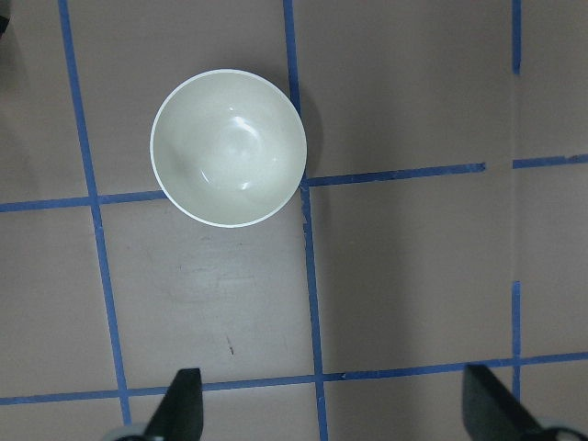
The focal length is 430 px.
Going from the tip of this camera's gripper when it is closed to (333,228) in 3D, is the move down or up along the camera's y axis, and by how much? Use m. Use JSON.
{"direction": "up", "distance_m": 0.051}

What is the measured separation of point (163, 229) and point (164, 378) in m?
0.185

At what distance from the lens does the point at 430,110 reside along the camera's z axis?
0.470 meters

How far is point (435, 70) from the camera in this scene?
0.464 meters

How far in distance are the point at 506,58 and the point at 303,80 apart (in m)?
0.222

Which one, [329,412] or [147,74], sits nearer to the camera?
[147,74]

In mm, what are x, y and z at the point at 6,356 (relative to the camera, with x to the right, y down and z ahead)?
(-350, 163, 513)

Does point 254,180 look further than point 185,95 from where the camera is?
Yes

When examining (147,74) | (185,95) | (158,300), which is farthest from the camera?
(158,300)

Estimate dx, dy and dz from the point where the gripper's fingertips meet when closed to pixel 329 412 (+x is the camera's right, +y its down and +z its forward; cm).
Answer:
(2.8, 17.7, 36.6)

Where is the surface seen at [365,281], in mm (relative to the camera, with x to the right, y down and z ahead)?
(81, 70, 501)

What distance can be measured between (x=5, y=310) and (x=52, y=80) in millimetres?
274

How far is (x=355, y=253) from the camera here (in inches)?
19.51

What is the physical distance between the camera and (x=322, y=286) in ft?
1.646

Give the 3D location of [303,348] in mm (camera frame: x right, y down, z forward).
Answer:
(9, 152, 513)

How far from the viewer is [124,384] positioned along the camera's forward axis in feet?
1.704

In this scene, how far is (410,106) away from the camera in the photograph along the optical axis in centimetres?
47.0

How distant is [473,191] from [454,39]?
16.7 centimetres

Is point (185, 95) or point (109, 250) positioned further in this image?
point (109, 250)

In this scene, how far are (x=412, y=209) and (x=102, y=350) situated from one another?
40.5cm

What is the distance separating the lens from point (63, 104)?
467mm

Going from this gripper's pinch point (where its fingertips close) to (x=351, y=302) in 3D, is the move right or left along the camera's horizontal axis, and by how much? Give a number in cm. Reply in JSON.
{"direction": "right", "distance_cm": 5.3}

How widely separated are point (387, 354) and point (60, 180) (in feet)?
1.412

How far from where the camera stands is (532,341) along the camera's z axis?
51.3 centimetres

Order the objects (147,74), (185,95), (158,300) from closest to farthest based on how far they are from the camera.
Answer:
(185,95), (147,74), (158,300)

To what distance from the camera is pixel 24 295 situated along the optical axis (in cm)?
50.1

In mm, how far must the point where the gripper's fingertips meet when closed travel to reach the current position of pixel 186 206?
314
